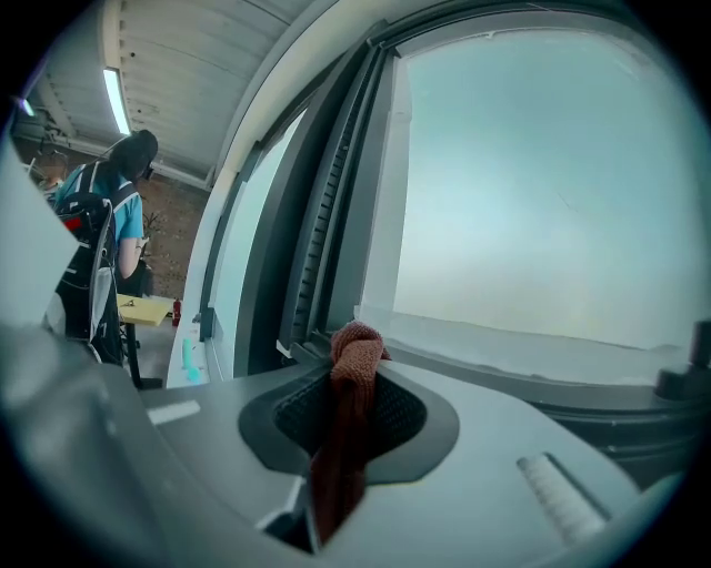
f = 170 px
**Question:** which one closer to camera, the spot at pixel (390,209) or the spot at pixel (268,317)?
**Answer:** Between the spot at pixel (390,209) and the spot at pixel (268,317), the one more in the foreground is the spot at pixel (268,317).

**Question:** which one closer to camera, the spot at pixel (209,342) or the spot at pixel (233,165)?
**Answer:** Between the spot at pixel (209,342) and the spot at pixel (233,165), the one more in the foreground is the spot at pixel (209,342).

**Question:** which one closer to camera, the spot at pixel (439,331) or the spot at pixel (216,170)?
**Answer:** Between the spot at pixel (439,331) and the spot at pixel (216,170), the one more in the foreground is the spot at pixel (439,331).

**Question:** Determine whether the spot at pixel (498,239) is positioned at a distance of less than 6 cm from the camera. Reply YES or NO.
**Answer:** NO

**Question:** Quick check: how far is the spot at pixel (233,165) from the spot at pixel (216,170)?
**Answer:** distance from the spot at pixel (233,165) to the spot at pixel (216,170) is roughly 80.5 cm

